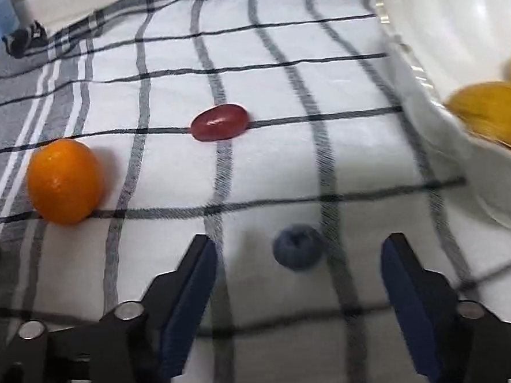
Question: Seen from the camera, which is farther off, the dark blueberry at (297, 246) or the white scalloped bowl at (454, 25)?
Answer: The more distant is the white scalloped bowl.

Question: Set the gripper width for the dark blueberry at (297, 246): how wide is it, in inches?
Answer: Looks like 0.8 in.

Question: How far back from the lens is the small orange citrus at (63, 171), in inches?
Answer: Somewhere near 5.9 in.

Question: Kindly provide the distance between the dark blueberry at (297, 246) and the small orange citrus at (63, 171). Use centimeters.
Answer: It's about 12.2 cm.

